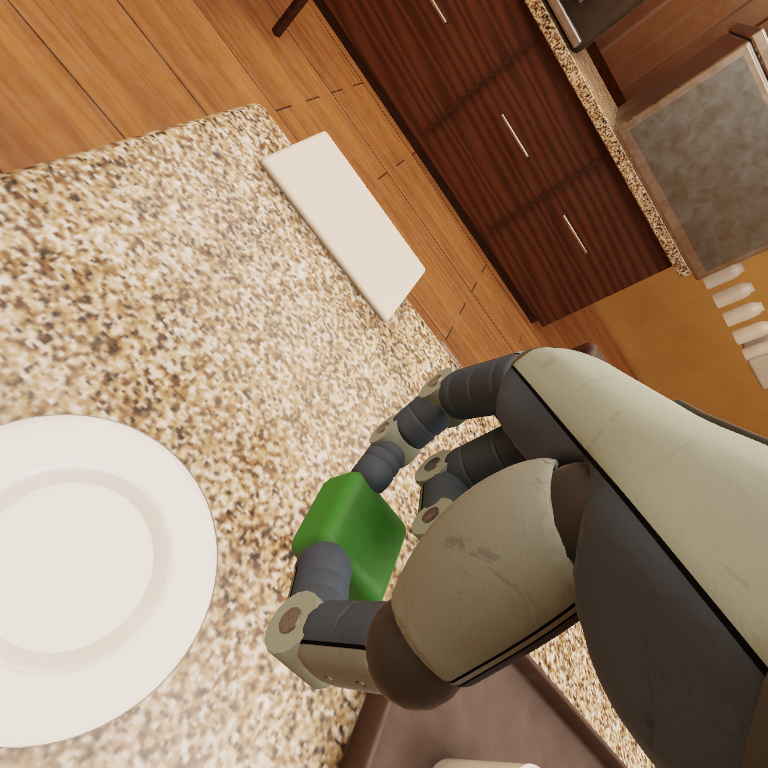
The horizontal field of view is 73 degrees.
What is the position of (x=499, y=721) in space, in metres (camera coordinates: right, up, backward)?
(0.131, -0.383, -0.589)

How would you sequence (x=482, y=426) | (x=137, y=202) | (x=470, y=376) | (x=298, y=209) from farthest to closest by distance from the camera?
1. (x=482, y=426)
2. (x=298, y=209)
3. (x=137, y=202)
4. (x=470, y=376)

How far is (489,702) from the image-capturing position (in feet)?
1.931

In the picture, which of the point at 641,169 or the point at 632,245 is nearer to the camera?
the point at 641,169

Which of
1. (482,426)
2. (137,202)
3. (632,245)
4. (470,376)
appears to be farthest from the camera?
(632,245)

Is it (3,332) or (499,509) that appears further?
(3,332)

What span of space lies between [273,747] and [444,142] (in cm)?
295.0

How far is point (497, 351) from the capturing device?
277.8 cm

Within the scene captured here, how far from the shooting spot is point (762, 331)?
3.022m

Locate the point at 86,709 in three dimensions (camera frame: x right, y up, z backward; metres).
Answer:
(-0.161, -0.177, -0.281)

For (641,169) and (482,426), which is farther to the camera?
(641,169)

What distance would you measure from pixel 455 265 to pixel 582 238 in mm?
736

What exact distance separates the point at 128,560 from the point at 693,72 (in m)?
2.916

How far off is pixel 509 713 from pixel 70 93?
174.9cm

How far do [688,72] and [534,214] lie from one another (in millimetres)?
898

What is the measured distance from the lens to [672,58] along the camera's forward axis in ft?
10.568

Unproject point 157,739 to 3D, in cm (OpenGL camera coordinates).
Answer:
(-15.3, -24.0, -34.9)

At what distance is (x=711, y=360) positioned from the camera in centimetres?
436.7

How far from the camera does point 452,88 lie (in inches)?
105.47

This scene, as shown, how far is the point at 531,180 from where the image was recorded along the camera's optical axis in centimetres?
279.2

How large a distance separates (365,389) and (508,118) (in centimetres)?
253.4

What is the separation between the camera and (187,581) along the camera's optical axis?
0.344 metres

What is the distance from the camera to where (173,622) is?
0.329 m
